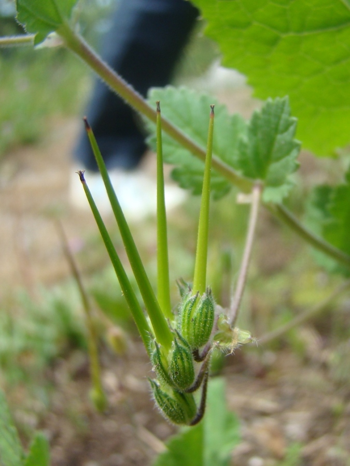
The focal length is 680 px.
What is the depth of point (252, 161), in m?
0.108
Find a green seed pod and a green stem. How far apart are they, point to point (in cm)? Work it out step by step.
Green seed pod: at (197, 320), depth ≈ 7.3 cm
Green stem: at (132, 251), depth ≈ 6.7 cm
Gap in the image plane ≈ 1.0 cm
Depth gap = 7.3 − 6.7 = 0.6 cm
Total distance = √(gap in the image plane² + depth gap²) = √(1.0² + 0.6²) = 1.2 cm
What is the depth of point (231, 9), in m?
0.098
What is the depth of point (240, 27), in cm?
10.1
